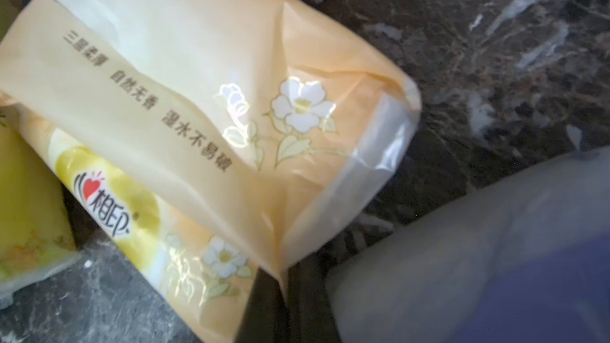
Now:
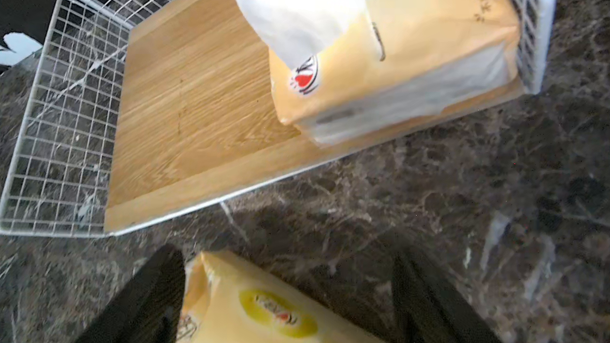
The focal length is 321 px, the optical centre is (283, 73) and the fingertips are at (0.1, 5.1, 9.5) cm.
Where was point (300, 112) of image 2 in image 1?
out of view
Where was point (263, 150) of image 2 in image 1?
out of view
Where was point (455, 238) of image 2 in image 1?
[470, 3]
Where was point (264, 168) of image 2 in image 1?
out of view
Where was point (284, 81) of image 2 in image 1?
out of view
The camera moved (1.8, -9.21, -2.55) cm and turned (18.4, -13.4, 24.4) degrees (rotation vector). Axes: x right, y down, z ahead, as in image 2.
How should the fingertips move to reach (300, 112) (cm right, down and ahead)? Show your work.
In image 1: out of view, so can't triangulate
Depth by eye ≈ 13.5 cm
Right of the camera = (x − centre x) × depth / focal length = (300 − 283) × 13.5 / 321 = 0.7 cm
Down from the camera = (y − centre y) × depth / focal length = (112 − 73) × 13.5 / 321 = 1.6 cm
From the fingertips = (right, down, depth) − fingertips = (0.7, 1.6, 13.5) − (0.1, 5.1, 9.5) = (0.6, -3.5, 4.0) cm
If I closed now, would that point be between the fingertips? no
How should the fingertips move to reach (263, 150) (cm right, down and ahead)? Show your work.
In image 1: out of view, so can't triangulate
Depth by eye ≈ 19.7 cm
Right of the camera ≈ -1.2 cm
Down from the camera ≈ 4.4 cm
From the fingertips = (right, down, depth) − fingertips = (-1.2, 4.4, 19.7) − (0.1, 5.1, 9.5) = (-1.3, -0.7, 10.2) cm
If I closed now, would that point be between the fingertips? no
